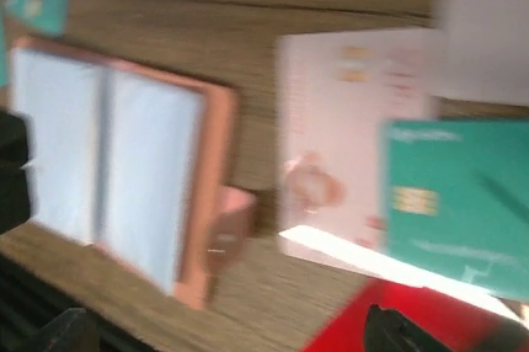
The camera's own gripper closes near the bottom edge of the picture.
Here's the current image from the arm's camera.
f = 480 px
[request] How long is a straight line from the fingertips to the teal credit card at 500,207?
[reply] 97 mm
